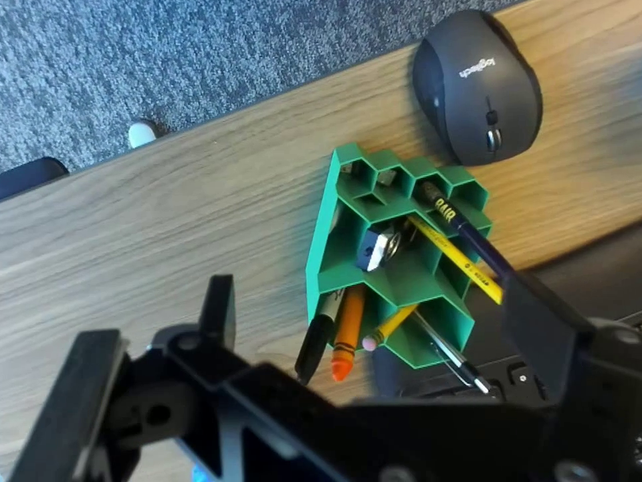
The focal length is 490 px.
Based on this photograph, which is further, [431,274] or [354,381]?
[354,381]

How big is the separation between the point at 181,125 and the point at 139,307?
2.467 ft

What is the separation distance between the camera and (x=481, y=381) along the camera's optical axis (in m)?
0.315

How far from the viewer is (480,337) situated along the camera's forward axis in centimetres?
40.8

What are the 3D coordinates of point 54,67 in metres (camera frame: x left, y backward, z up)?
(0.581, -1.027, 0.379)

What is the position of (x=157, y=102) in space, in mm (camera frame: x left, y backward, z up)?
(363, -1065, 309)

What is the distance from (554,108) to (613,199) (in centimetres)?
8.7

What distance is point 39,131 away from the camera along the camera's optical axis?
1081 mm

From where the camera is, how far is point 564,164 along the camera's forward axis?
37.2 cm

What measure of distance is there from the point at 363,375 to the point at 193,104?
0.816m

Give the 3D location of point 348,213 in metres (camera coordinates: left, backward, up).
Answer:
(-0.020, -0.364, 0.020)

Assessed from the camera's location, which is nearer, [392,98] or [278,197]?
[392,98]

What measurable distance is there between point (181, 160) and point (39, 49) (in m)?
0.890

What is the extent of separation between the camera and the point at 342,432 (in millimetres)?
78

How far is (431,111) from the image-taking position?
329mm

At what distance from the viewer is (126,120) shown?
1080 millimetres

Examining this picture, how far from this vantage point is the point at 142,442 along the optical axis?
0.112 metres

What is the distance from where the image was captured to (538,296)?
0.475ft

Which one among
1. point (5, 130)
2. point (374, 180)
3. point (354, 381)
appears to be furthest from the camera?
point (5, 130)

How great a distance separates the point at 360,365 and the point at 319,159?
0.194 m

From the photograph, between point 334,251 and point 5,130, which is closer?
point 334,251

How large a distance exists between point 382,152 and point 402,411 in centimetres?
28.3

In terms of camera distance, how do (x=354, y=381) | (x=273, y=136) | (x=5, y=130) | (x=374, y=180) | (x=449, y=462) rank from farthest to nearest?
1. (x=5, y=130)
2. (x=354, y=381)
3. (x=273, y=136)
4. (x=374, y=180)
5. (x=449, y=462)
